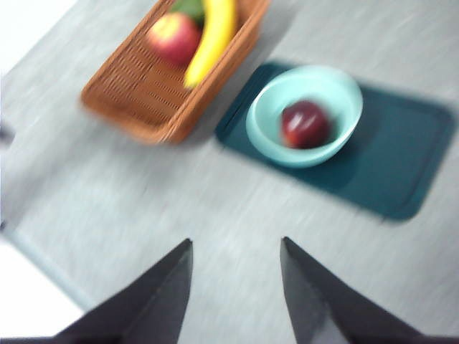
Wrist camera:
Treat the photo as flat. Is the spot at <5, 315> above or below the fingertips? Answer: below
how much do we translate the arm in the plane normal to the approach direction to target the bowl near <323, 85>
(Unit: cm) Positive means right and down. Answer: [10.5, -2.7]
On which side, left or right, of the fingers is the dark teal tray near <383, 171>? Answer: right
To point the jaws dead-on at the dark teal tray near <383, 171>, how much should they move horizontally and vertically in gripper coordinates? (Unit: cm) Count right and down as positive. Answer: [16.4, 5.9]
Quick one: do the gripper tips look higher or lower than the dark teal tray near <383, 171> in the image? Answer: lower
